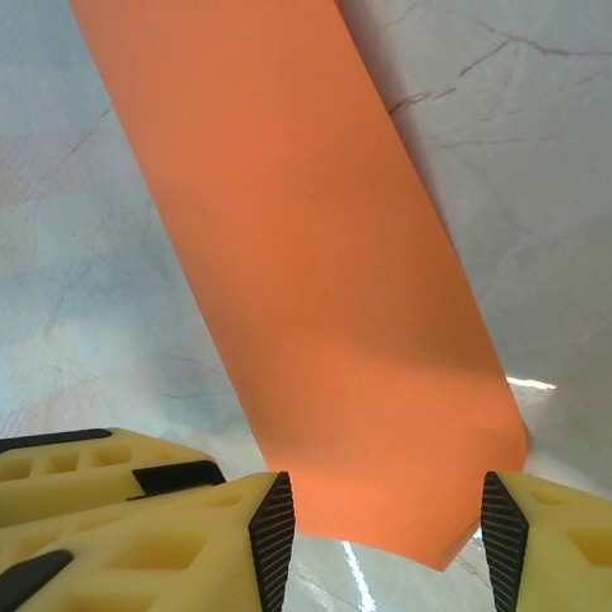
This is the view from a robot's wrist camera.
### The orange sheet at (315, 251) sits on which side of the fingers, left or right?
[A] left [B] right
[A] left

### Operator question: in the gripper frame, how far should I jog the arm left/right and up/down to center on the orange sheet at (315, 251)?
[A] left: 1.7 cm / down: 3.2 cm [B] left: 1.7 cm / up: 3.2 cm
[B] left: 1.7 cm / up: 3.2 cm

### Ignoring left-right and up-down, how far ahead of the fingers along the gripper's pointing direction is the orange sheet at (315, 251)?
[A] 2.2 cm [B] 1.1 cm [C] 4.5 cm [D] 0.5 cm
[C] 4.5 cm

